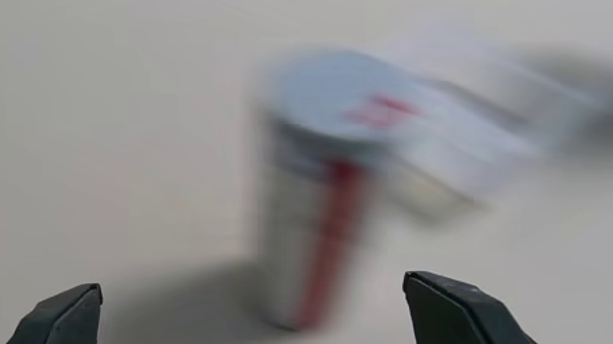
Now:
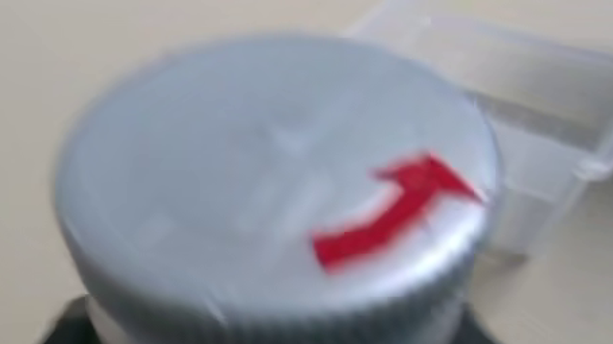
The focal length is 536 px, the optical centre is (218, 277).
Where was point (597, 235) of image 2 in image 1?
[500, 184]
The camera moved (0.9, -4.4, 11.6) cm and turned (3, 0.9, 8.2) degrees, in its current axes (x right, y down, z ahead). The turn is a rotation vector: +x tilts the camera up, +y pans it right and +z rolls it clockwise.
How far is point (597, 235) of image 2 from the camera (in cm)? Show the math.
Same point in image 1: (500, 184)
Lens distortion: small
With the camera's turn undone = (500, 184) rotated by (-3, -0.9, -8.2) degrees = (473, 175)
Parallax in x = 473 - 597 = -124 px
Pixels from centre = 473 - 218 = 255 px
Depth = (focal length × move right - pixels from centre × move ahead) / parallax = (536 × 0.9 - 255 × 11.6) / (-124) = (482.4 - 2958) / (-124) = -2475.6 / (-124) = 20.0 cm
